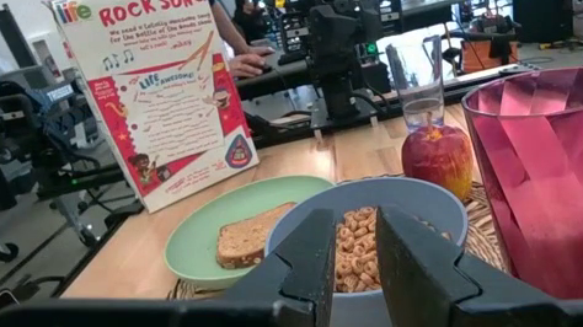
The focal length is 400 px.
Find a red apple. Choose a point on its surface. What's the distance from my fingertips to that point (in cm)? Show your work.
Where the fingertips would meet: pixel (359, 215), depth ~ 10.9 cm
Red apple: pixel (438, 146), depth ~ 39.1 cm
Ahead = object depth - fingertip depth = 39.1 - 10.9 = 28.2 cm
Right of the fingertips ~ 10.5 cm
Down from the fingertips ~ -1.9 cm
Distance = sqrt(ahead**2 + right**2 + down**2) = sqrt(28.2**2 + 10.5**2 + (-1.9)**2) = 30.2 cm
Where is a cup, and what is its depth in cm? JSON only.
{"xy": [550, 118], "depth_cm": 19.2}
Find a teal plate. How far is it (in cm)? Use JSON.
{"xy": [190, 255], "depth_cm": 40.9}
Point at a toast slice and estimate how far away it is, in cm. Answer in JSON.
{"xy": [241, 235], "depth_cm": 42.5}
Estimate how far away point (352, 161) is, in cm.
60.2
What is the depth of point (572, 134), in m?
0.191
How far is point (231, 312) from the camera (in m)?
0.035
